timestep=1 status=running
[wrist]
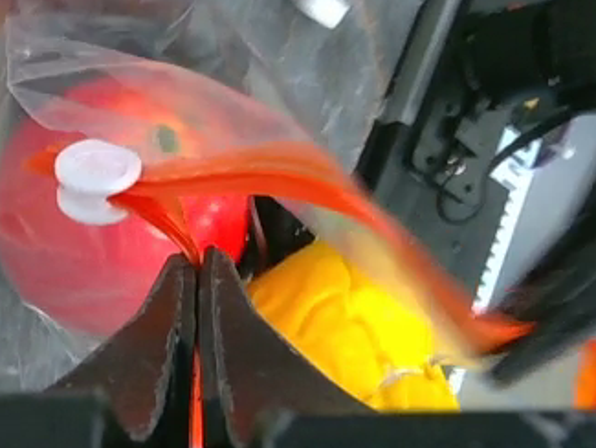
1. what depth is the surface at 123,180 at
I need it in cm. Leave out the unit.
13.0
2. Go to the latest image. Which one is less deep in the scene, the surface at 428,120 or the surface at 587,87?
surface at 587,87
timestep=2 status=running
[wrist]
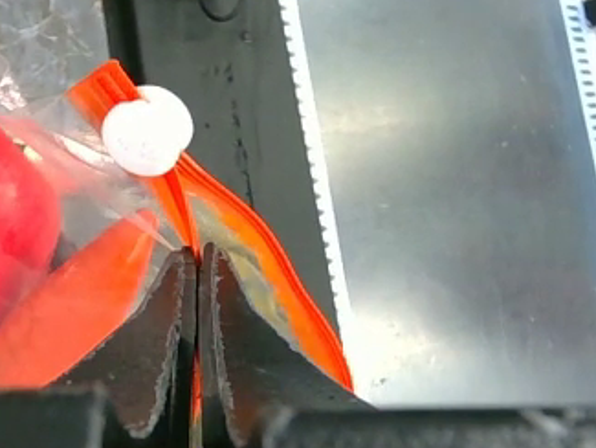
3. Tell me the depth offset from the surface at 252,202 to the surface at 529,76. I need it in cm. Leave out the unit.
21.5
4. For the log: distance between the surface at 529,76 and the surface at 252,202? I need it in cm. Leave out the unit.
34.0
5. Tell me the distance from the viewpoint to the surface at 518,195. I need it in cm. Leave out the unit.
63.4
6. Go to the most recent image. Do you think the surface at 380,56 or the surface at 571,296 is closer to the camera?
surface at 380,56
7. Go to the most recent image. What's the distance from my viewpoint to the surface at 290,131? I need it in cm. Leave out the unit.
47.8
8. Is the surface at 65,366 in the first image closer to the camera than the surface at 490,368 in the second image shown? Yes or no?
yes
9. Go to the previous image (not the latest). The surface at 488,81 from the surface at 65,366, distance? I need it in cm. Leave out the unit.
32.2
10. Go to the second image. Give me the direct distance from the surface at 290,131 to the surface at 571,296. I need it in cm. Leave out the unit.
32.9
